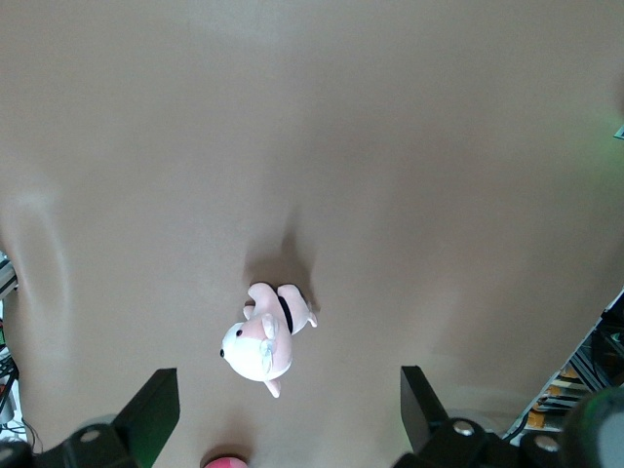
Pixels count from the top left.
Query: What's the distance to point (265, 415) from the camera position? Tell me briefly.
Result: The camera is 89.5 cm from point (265, 415).
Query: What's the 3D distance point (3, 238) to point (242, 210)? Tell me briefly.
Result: Approximately 40.1 cm.
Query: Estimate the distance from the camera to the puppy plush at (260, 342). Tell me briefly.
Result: Close to 57.8 cm.
